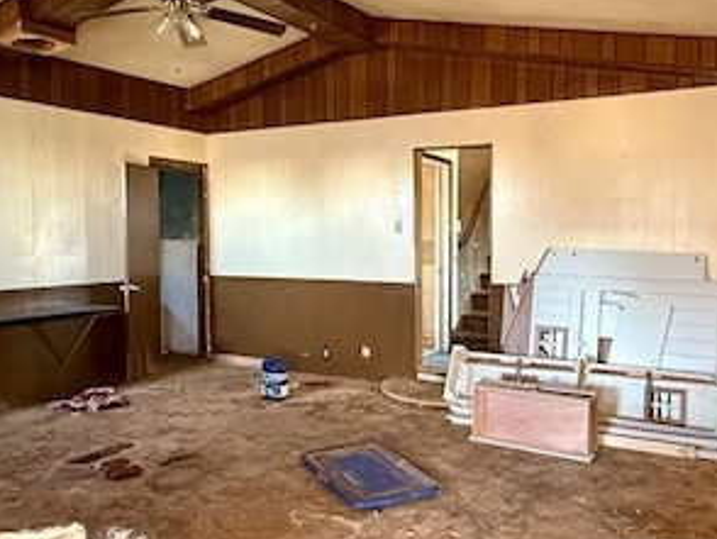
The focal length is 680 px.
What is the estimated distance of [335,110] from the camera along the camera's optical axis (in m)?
6.61

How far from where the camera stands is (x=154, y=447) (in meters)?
4.60

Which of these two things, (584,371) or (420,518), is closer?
(420,518)

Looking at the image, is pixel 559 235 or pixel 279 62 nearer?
pixel 559 235

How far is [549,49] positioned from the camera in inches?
194

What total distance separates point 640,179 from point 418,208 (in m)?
1.99

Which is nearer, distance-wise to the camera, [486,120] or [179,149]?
[486,120]

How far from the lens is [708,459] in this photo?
4056 millimetres

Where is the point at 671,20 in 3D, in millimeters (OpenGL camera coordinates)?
(2008, 1587, -4153)

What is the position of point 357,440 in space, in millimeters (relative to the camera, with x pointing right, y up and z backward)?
(14, -1146, -4646)

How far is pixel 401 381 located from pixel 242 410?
148 centimetres

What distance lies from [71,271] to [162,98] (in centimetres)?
196

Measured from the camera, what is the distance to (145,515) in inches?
139

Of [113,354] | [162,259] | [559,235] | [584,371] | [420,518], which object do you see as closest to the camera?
[420,518]

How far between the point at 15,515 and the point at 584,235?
13.7ft

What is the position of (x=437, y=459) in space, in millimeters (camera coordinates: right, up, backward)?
(509, -1174, -4222)

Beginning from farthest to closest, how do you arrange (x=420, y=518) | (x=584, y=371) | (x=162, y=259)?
(x=162, y=259) > (x=584, y=371) > (x=420, y=518)

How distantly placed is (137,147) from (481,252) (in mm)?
3872

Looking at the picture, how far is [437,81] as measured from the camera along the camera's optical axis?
19.6 feet

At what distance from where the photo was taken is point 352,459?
13.7 feet

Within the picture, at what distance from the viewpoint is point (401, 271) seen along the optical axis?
6311 mm

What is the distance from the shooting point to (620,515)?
3.31 m

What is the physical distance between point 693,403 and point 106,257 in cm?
507
